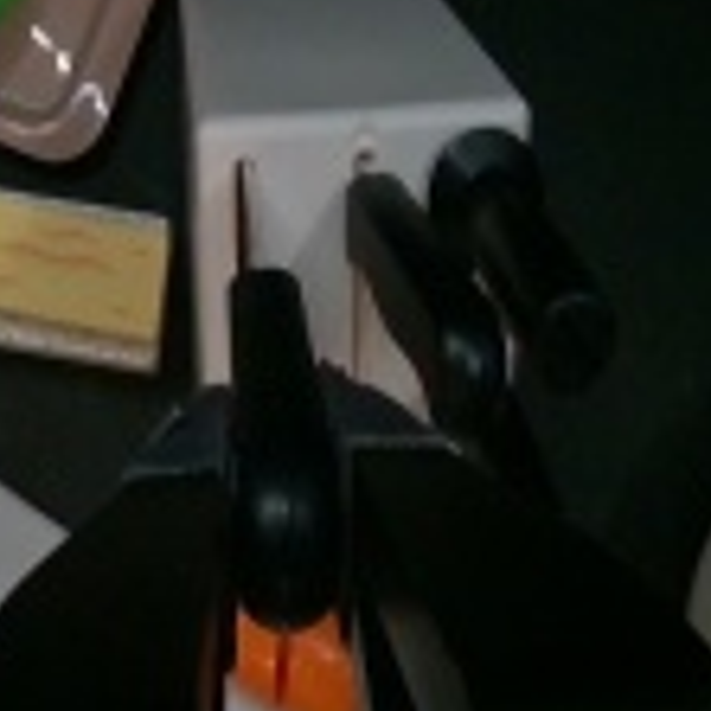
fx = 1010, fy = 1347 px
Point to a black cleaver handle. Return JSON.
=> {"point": [259, 451]}
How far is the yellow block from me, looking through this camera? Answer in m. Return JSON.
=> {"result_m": 0.302}
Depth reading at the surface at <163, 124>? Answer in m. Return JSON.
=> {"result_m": 0.341}
